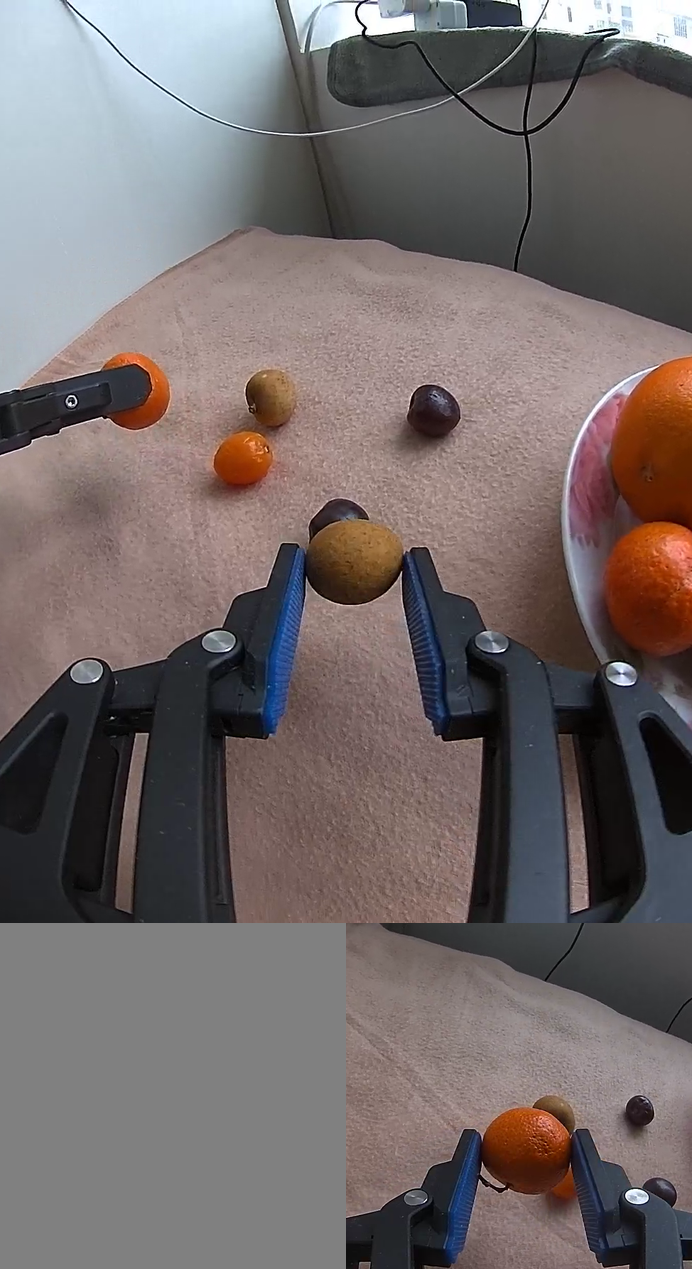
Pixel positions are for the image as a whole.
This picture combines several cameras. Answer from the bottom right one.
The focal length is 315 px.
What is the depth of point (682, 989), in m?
0.48
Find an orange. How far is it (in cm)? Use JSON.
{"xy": [527, 1152], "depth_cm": 10.5}
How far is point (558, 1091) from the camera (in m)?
0.23
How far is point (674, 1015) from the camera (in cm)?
51.7
